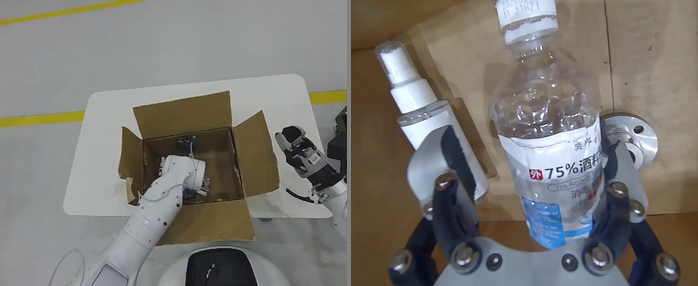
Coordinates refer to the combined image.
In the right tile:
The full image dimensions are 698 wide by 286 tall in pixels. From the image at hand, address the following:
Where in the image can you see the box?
(674, 69)

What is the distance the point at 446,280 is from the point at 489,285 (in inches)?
0.57

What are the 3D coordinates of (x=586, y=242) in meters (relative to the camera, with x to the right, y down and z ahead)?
(0.023, 0.037, 0.064)

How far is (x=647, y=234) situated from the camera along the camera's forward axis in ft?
0.248

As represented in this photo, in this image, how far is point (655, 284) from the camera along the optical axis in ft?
0.197

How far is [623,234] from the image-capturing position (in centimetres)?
6.9

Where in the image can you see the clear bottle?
(542, 106)

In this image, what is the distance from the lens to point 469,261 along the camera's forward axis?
0.059 metres

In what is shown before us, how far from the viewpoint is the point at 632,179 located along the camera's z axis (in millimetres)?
93

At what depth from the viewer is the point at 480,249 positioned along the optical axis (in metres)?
0.063

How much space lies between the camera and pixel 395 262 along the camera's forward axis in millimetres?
69

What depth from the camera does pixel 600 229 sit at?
0.232ft

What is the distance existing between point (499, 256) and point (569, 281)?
2.4 cm

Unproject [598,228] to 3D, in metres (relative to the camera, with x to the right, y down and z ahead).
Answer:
(0.031, 0.036, 0.072)
